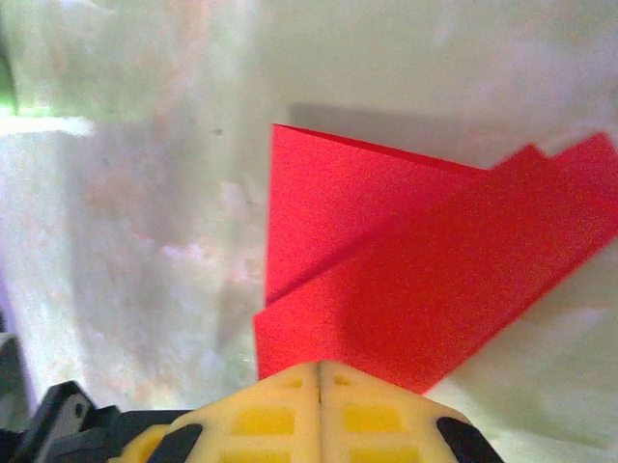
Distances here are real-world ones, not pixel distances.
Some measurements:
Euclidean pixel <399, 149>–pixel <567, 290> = 46 mm
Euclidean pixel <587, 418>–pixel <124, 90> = 204 mm
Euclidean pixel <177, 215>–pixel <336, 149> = 97 mm
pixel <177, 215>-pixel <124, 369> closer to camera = Pixel <177, 215>
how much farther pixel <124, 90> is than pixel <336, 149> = 80 mm
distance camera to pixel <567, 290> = 72 mm
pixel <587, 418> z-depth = 74 mm
